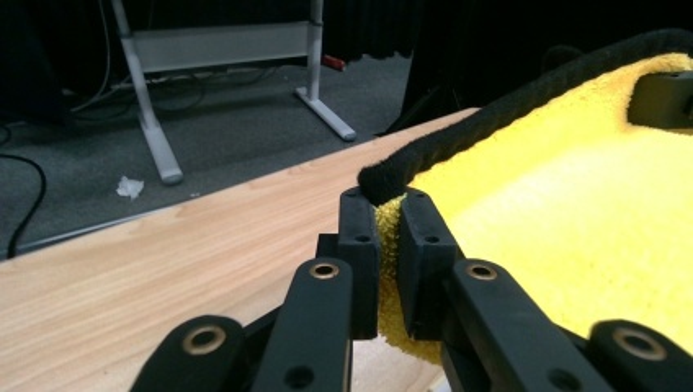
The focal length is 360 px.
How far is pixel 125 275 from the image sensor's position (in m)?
0.277

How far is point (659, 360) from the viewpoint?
5.0 cm

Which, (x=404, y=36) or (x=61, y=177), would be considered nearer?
(x=61, y=177)

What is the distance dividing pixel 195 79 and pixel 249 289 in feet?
5.942

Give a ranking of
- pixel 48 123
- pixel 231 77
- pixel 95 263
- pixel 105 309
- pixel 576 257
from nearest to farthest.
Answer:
pixel 576 257, pixel 105 309, pixel 95 263, pixel 48 123, pixel 231 77

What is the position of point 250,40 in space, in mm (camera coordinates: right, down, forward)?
(-398, -649, 1463)

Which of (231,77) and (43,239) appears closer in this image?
(43,239)

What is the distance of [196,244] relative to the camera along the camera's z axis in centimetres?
30.7

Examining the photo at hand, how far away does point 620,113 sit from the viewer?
15.3cm

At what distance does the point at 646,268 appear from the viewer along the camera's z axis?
0.356ft

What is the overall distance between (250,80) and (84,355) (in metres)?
1.830

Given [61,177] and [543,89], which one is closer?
[543,89]

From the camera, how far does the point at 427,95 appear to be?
4.666ft

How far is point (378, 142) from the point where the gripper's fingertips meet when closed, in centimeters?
35.4

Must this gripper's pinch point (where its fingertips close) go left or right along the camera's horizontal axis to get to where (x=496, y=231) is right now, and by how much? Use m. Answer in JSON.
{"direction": "right", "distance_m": 0.039}

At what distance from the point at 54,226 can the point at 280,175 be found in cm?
103.7

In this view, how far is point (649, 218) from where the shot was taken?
0.124m

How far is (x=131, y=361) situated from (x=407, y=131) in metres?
0.395

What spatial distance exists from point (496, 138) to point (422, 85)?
141.6 cm

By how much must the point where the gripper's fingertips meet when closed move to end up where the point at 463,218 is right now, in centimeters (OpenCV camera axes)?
(2.9, 0.5, 0.6)

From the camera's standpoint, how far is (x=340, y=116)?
1746mm

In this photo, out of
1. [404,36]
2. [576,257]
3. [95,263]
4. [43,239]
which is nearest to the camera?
[576,257]

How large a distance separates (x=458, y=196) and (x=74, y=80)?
1.894m

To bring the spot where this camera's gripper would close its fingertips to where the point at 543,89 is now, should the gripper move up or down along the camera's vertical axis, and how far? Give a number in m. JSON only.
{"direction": "up", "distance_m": 0.038}

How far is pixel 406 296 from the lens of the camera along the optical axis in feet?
0.273

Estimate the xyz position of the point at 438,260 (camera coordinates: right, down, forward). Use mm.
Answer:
(19, 13, 74)

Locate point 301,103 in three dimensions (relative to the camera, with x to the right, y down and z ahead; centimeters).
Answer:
(-22.6, -46.2, 176.5)
